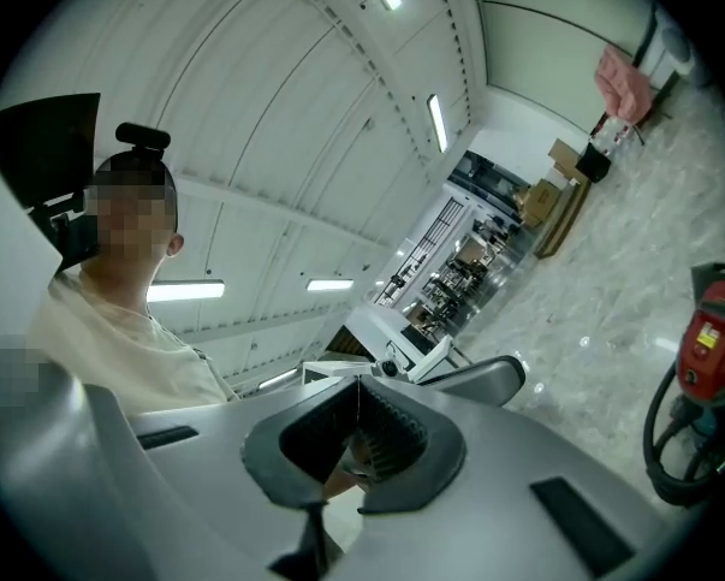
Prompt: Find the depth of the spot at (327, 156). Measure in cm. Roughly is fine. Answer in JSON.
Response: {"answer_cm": 173}

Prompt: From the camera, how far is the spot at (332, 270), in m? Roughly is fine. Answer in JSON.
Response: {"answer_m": 3.33}

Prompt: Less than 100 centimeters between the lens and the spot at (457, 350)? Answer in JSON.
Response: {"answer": false}

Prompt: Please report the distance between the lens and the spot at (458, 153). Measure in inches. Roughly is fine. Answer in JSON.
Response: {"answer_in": 131}

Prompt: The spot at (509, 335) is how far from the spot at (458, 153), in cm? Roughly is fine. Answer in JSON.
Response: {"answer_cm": 394}

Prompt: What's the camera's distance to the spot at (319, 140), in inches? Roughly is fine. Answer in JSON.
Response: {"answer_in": 60}

